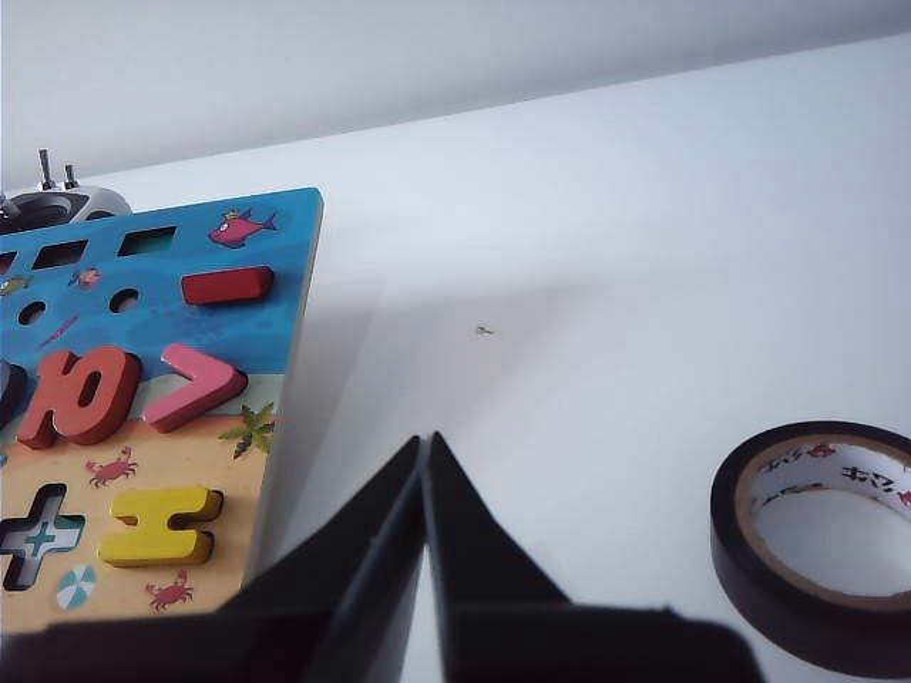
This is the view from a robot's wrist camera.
Operator: Left or right of the gripper: the tape roll at pixel (x=843, y=632)?
(1) left (2) right
Robot: (2) right
Operator: Up or down in my own frame, to aim at the tape roll at pixel (x=843, y=632)?
(1) down (2) up
Robot: (1) down
